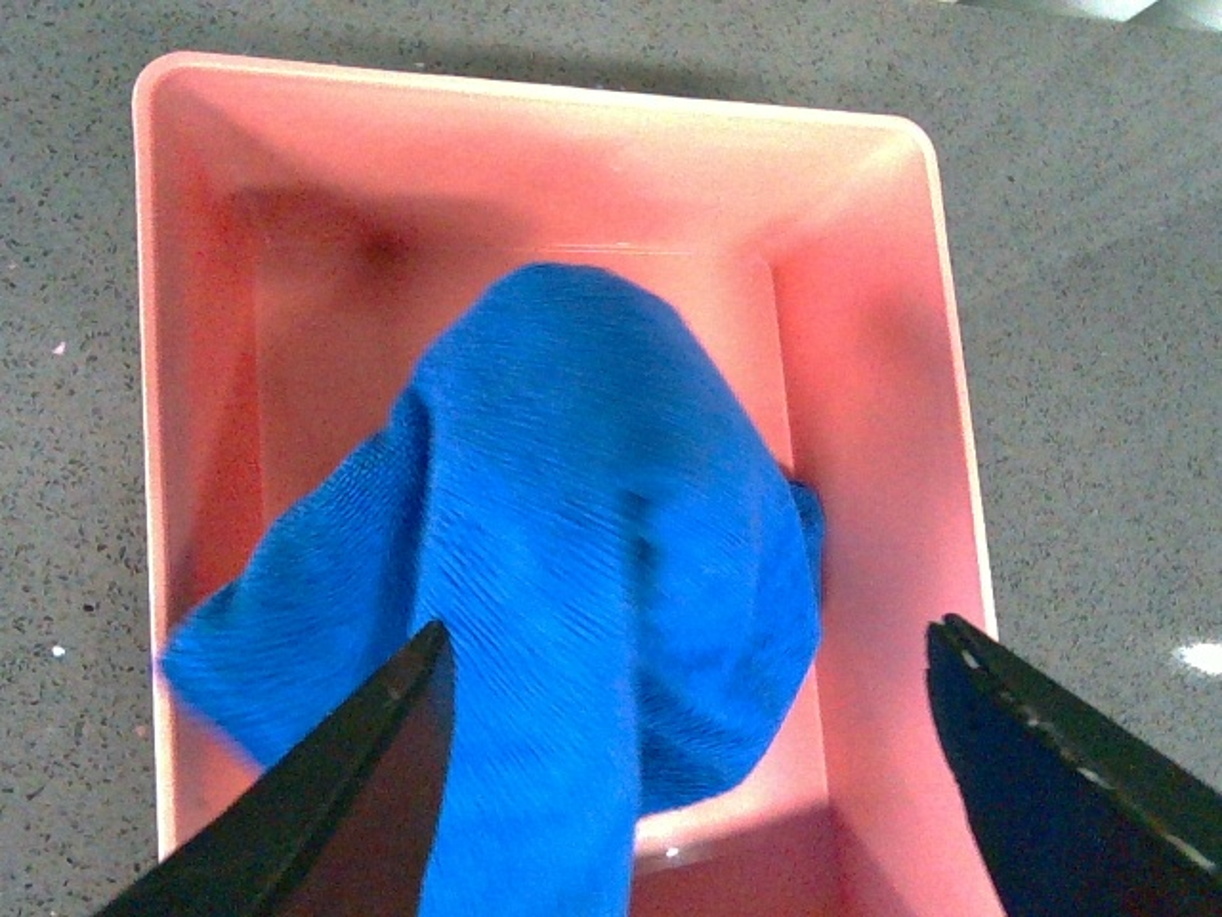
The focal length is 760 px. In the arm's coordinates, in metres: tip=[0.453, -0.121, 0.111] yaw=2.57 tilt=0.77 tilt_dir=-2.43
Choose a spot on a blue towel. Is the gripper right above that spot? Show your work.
Blue towel: at (594, 554)
Spot straight below the gripper: (543, 631)
Offset right in the picture ≈ 0.012 m
Offset up in the picture ≈ 0.018 m
Picture right, in the arm's axes = (cos(yaw), sin(yaw)) = (cos(2.57), sin(2.57)) = (-0.841, 0.541)
Picture up, in the arm's axes = (-sin(yaw), cos(yaw)) = (-0.541, -0.841)
Move = offset right × picture right + offset up × picture up = 0.012 × (-0.841, 0.541) + 0.018 × (-0.541, -0.841) = (-0.020, -0.009) m
Target = tip + move = (0.453, -0.121) + (-0.020, -0.009) = (0.433, -0.130) m
Length of the move = √((-0.020)² + (-0.009)²) = 0.022 m
Lined up (within 0.02 m)? 0.022 ≥ 0.02, so no
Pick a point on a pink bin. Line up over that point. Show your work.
Pink bin: at (518, 155)
Spot straight below the gripper: (543, 631)
Offset right in the picture ≈ -0.006 m
Offset up in the picture ≈ 0.154 m
Picture right, in the arm's axes = (cos(yaw), sin(yaw)) = (cos(2.57), sin(2.57)) = (-0.841, 0.541)
Picture up, in the arm's axes = (-sin(yaw), cos(yaw)) = (-0.541, -0.841)
Move = offset right × picture right + offset up × picture up = -0.006 × (-0.841, 0.541) + 0.154 × (-0.541, -0.841) = (-0.078, -0.133) m
Target = tip + move = (0.453, -0.121) + (-0.078, -0.133) = (0.375, -0.254) m
Length of the move = √((-0.078)² + (-0.133)²) = 0.154 m
Lined up before moving (within 0.02 m)? 0.154 ≥ 0.02, so no
